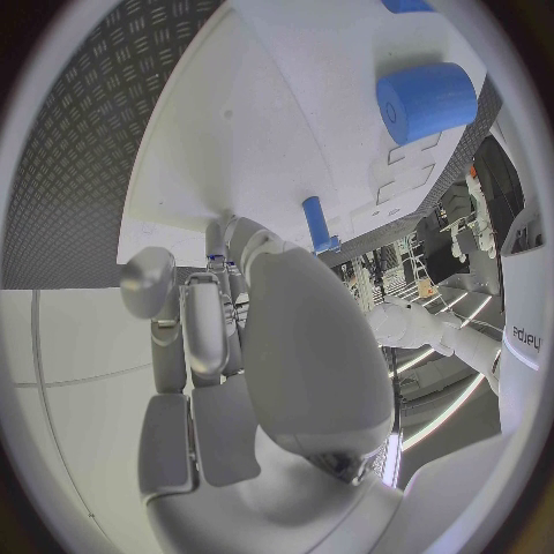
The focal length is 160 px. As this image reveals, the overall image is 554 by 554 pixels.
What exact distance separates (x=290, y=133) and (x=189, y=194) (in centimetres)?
7.0

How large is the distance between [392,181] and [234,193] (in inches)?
5.64

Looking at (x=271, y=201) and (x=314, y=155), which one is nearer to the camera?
(x=314, y=155)

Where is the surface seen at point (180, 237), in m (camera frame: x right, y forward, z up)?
(-0.101, 0.153, 0.035)

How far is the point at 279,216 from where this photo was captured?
0.497 feet

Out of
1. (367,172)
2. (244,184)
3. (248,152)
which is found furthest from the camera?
(367,172)

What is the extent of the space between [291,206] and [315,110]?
0.247ft

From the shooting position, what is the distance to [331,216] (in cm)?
20.1

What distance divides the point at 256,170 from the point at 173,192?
55mm

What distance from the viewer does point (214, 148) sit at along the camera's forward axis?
0.067 metres

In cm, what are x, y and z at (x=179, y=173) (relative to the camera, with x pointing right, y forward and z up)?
(-5.3, 7.2, 4.7)

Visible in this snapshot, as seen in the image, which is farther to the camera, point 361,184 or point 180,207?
point 361,184

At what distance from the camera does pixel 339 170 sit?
11.8 cm

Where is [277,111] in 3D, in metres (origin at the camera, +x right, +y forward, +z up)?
(0.003, 0.058, 0.063)

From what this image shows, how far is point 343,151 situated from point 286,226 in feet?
0.302

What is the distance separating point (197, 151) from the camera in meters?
0.065

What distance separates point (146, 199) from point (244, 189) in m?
0.068

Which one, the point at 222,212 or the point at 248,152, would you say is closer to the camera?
the point at 248,152

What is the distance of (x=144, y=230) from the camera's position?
0.121 m

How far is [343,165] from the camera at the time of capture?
11.3 centimetres

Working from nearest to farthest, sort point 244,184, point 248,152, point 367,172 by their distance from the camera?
point 248,152 < point 244,184 < point 367,172

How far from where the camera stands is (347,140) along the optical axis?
89 millimetres

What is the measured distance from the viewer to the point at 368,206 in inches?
7.18
